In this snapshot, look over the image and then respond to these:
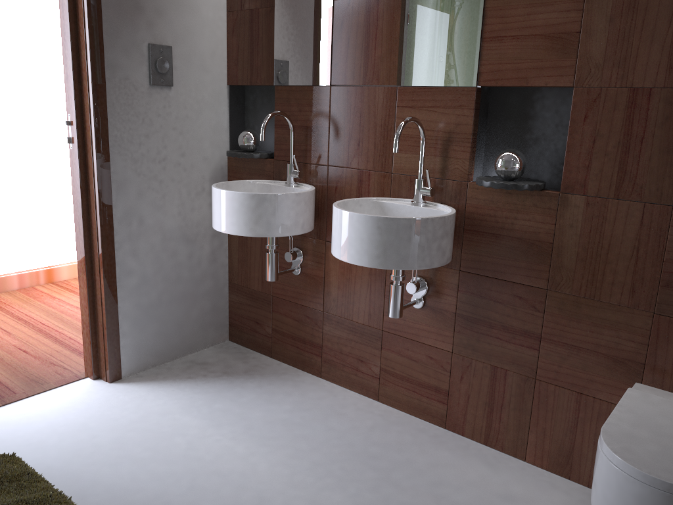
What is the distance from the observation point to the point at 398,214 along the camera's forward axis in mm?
2124

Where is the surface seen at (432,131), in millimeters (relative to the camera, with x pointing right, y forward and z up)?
(342, 2072, 429)

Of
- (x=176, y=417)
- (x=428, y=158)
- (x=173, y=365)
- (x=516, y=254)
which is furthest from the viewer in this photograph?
(x=173, y=365)

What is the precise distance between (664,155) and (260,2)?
1.71 metres

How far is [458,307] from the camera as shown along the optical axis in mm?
2121

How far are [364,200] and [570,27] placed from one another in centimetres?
87

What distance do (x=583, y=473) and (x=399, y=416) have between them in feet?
2.29

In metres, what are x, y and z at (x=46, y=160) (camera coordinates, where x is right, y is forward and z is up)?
(-1.83, 3.69, 0.58)

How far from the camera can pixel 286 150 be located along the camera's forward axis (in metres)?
2.54

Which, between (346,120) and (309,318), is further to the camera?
(309,318)

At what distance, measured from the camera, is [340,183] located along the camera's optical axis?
7.80ft

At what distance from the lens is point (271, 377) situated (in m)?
2.63

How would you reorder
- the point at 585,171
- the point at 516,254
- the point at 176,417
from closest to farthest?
the point at 585,171, the point at 516,254, the point at 176,417

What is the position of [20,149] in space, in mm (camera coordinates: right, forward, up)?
(-1927, 3557, 628)

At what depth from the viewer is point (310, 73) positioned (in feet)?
7.80

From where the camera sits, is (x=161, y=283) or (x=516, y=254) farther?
(x=161, y=283)

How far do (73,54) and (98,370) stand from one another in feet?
4.29

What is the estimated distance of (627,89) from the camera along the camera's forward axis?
166 cm

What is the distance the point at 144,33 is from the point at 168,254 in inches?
36.7

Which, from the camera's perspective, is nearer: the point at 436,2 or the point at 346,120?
the point at 436,2

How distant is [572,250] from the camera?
183 cm

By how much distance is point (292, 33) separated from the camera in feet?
7.88

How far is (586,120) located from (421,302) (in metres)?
0.86
